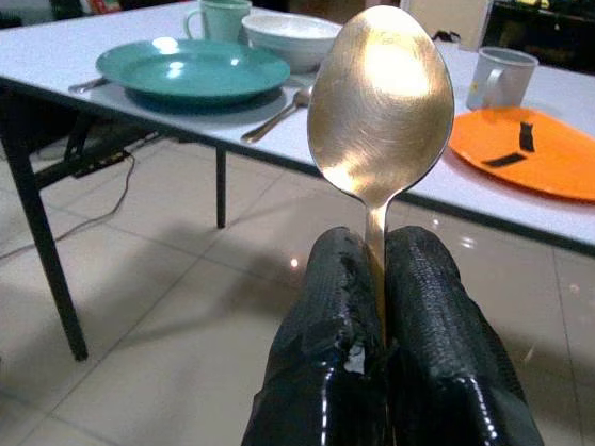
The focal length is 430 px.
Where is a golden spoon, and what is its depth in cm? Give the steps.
Pixel: (381, 103)
Edge pixels: (308, 138), (422, 177)
Apparent size = √((422 - 308)² + (177 - 138)²) = 120 px
True size ≈ 3.3 cm
Depth = focal length · true size / apparent size = 430 · 3.3 / 120 = 11.8 cm
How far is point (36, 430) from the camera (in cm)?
82.4
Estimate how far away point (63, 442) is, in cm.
81.3
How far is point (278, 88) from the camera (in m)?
0.575
